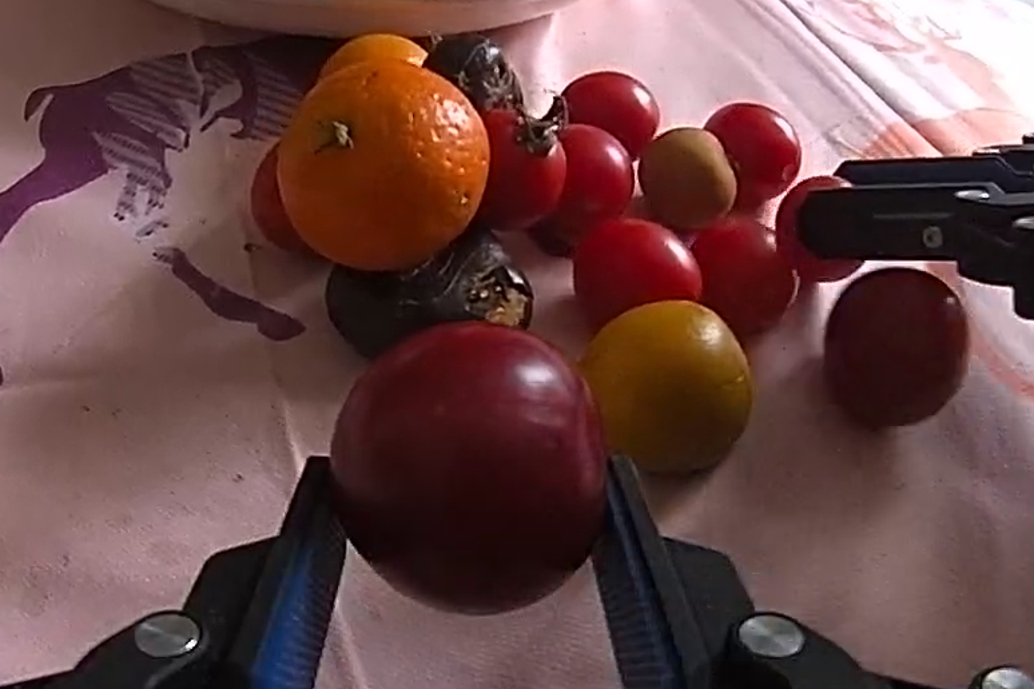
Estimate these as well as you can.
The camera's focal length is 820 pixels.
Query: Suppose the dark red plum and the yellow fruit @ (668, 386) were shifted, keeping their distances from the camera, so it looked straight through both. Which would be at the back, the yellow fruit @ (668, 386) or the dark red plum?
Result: the yellow fruit
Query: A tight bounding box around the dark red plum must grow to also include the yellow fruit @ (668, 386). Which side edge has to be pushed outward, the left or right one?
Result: right
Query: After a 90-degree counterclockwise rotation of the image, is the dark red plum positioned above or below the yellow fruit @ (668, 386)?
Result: below
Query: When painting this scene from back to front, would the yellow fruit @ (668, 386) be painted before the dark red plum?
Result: yes
